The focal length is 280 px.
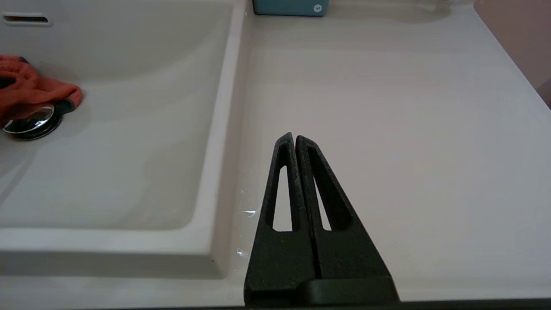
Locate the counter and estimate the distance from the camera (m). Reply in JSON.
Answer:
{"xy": [387, 107], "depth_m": 0.332}

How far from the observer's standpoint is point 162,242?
19.3 cm

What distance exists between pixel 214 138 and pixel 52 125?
288mm

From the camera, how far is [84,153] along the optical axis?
0.351 metres

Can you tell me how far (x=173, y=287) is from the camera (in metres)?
0.231

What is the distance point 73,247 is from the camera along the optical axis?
191 mm

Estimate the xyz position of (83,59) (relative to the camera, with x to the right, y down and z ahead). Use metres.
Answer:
(-0.283, -0.142, 0.403)

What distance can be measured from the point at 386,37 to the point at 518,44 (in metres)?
0.192

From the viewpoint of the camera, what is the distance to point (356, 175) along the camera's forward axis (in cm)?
28.2

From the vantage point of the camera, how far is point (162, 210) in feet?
0.967

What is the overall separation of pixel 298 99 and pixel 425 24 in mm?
262

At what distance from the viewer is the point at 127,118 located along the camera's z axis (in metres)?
0.381

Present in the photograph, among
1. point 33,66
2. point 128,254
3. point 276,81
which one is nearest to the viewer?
point 128,254

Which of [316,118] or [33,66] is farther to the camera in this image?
[33,66]

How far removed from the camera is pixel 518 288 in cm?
22.4

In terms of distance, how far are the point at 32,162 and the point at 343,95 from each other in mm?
398

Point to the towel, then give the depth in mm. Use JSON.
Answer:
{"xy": [30, 88], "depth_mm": 372}

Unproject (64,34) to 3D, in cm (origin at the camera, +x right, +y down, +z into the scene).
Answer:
(-29.5, -17.0, 38.3)

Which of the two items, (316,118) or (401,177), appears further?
(316,118)
